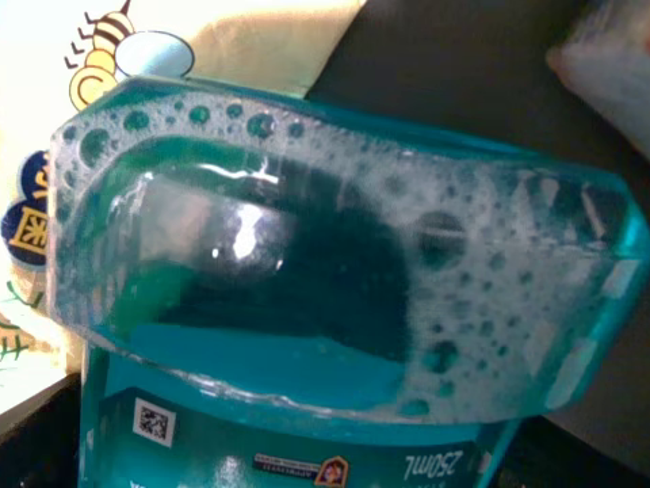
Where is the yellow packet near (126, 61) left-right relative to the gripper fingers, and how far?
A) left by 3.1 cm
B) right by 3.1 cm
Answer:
A)
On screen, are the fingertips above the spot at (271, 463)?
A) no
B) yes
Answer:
B)
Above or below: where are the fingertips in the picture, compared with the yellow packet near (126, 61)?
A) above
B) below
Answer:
B)
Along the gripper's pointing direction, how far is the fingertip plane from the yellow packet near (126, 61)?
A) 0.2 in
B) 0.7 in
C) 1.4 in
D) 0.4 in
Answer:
C)
